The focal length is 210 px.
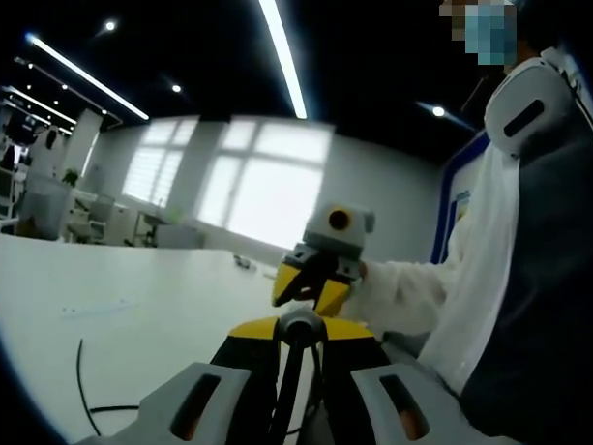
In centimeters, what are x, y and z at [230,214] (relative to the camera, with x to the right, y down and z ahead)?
(-84.7, -10.8, 254.1)

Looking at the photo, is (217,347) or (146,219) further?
(146,219)

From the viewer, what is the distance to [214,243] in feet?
8.348

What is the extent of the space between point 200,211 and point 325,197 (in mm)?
1685

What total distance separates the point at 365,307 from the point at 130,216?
3.651 meters

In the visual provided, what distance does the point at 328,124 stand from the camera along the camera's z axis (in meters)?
2.444

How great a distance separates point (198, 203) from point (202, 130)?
3.908ft

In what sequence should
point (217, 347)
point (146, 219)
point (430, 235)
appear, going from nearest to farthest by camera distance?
point (217, 347) < point (430, 235) < point (146, 219)

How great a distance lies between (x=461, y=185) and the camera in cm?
157.5

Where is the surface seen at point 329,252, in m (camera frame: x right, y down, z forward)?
(0.040, 0.037, 0.247)

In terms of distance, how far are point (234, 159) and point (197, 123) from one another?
1079 mm

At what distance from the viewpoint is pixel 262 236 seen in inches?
96.45

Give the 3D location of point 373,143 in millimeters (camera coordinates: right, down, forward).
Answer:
(967, -991, 2299)

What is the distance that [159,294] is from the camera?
1.993ft

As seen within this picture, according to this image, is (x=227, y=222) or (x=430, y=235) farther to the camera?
(x=227, y=222)

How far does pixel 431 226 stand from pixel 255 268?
6.758ft

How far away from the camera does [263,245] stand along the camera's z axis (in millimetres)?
2438

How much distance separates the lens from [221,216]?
2.558 meters

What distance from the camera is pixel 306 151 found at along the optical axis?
2.447 meters

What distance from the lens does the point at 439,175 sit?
6.969 ft

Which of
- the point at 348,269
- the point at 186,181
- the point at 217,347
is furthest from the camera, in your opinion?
the point at 186,181

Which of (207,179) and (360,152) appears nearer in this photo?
(360,152)

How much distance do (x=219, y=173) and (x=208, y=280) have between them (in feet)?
6.502
